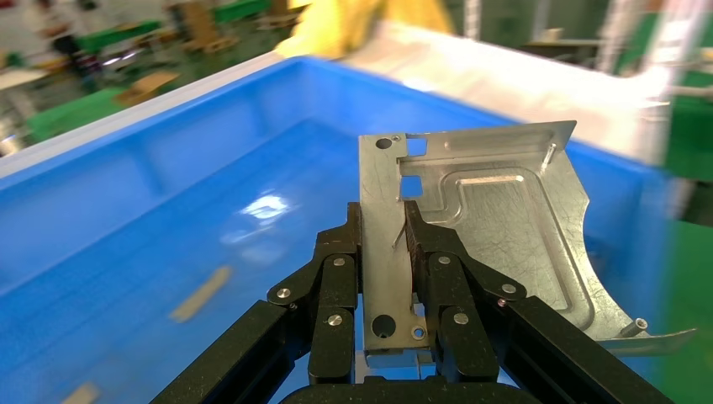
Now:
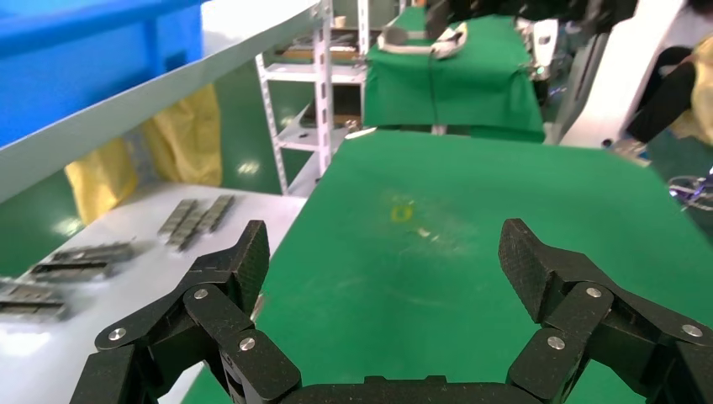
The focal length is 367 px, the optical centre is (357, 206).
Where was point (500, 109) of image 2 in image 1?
out of view
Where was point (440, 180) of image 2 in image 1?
out of view
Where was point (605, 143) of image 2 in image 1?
out of view
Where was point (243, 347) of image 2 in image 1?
on the gripper
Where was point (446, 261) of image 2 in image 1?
out of view
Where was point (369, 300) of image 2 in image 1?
out of view
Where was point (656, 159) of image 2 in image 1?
out of view
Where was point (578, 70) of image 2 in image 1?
out of view
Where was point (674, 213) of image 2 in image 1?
out of view
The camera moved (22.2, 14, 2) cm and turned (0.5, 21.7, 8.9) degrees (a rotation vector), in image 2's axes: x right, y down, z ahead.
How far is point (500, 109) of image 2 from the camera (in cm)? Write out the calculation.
Match in image 1: out of view, so can't triangulate
Estimated depth ≈ 123.2 cm
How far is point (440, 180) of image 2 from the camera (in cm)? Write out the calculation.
Match in image 1: out of view, so can't triangulate
Estimated depth ≈ 64.4 cm
